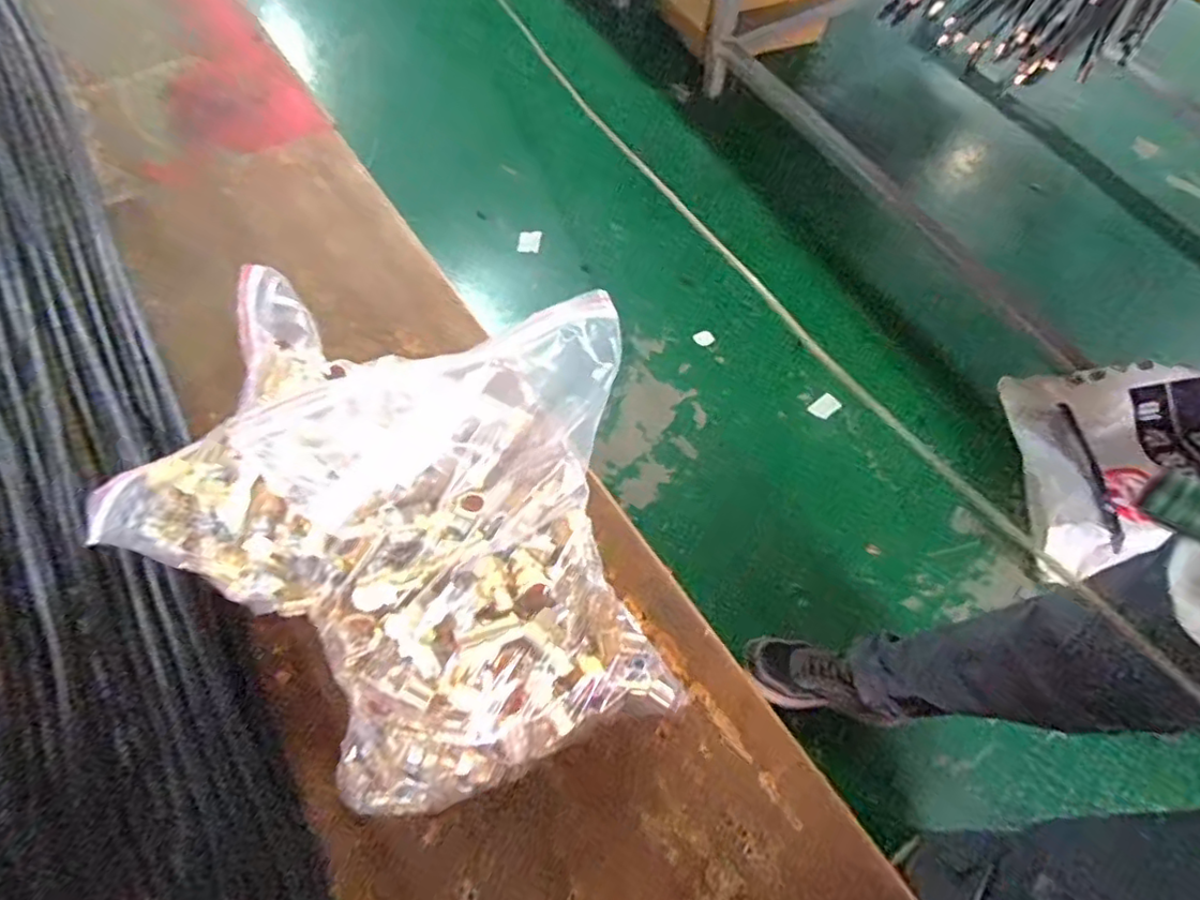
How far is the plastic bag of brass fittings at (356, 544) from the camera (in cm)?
34.7
